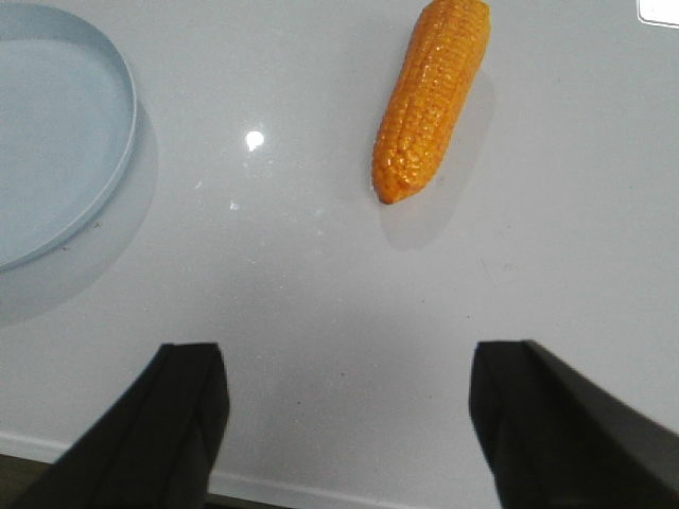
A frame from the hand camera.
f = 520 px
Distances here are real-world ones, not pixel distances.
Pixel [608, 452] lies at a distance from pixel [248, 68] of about 31.5 centimeters.
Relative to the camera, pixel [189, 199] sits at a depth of 30.5 centimeters.
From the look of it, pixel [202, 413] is 9.3 centimeters from the camera.
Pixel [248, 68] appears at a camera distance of 33.9 centimeters.
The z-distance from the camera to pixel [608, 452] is 7.4 centimeters.
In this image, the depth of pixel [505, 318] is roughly 27.8 centimeters.
